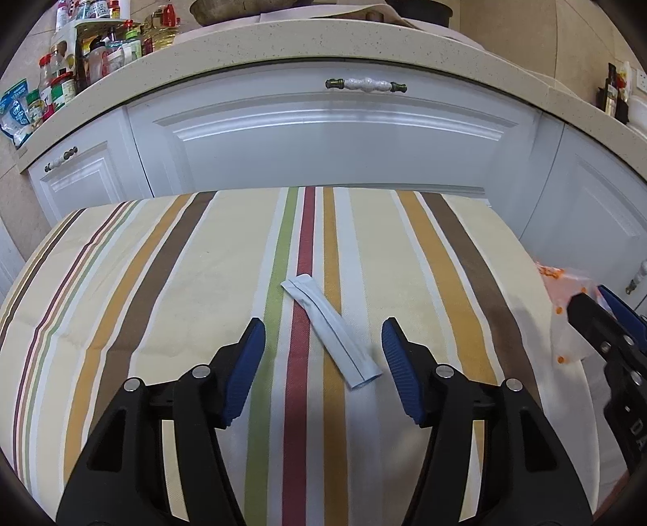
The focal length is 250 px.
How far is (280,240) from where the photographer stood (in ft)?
0.733

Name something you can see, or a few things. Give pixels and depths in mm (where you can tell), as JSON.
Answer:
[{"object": "flat pale-blue wrapper", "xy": [330, 330], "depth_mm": 148}, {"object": "orange-dotted bag", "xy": [566, 308]}, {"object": "striped tablecloth", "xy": [170, 283], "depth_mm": 185}]

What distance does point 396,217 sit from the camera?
9.78 inches

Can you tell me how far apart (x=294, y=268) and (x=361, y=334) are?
76mm

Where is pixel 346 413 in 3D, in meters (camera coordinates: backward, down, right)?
(-0.119, 0.084, 0.012)

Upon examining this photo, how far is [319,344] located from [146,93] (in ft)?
1.400

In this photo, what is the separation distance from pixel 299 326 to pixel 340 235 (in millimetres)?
99

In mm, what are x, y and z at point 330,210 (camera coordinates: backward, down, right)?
(-256, -53, 6)

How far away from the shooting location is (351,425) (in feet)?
0.374

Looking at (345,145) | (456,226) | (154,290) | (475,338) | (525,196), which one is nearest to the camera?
(475,338)

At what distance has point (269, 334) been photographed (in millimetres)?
157

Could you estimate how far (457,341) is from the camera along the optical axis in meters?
0.147

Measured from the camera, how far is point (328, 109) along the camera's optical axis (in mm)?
328

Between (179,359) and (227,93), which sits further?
(227,93)

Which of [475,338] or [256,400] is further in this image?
[475,338]

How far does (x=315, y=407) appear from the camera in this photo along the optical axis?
0.401 feet

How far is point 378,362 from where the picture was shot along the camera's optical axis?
0.140 m

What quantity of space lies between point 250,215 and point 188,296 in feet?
0.369
